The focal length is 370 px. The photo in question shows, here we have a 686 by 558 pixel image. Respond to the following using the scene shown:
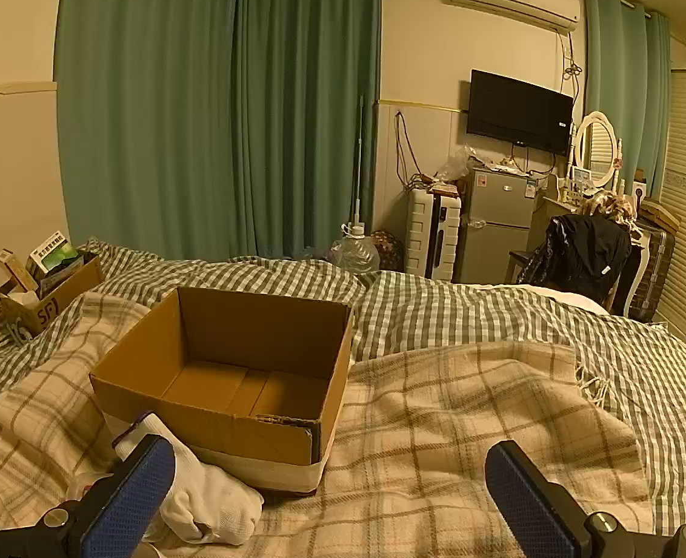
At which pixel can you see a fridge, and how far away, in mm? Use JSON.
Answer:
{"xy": [495, 227], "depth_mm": 1999}

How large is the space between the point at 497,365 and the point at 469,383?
0.04m

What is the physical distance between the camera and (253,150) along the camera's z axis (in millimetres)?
2338

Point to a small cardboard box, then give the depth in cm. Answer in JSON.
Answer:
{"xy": [51, 295], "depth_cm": 53.2}

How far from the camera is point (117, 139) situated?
1.10 m

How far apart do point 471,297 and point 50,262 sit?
0.78 meters

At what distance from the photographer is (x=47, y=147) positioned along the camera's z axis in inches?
28.23

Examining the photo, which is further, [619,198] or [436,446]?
[619,198]

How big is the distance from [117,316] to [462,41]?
96.43 inches

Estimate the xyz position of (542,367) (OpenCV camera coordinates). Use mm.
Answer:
(235, 96, 384)

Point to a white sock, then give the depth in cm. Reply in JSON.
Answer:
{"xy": [204, 494], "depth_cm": 22.9}

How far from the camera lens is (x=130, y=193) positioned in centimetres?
122.1

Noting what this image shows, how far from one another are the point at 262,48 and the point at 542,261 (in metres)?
2.09

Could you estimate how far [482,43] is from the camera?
6.408 ft

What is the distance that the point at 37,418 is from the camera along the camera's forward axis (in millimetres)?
265

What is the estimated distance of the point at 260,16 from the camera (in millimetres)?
2013

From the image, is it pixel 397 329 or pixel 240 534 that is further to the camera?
pixel 397 329

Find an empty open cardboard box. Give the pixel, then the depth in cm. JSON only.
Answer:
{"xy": [222, 428], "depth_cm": 25.7}

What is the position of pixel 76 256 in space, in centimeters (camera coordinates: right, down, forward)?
(-53.9, -6.6, 62.1)

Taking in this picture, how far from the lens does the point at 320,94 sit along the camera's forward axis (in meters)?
2.18

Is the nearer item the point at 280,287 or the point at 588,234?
the point at 280,287
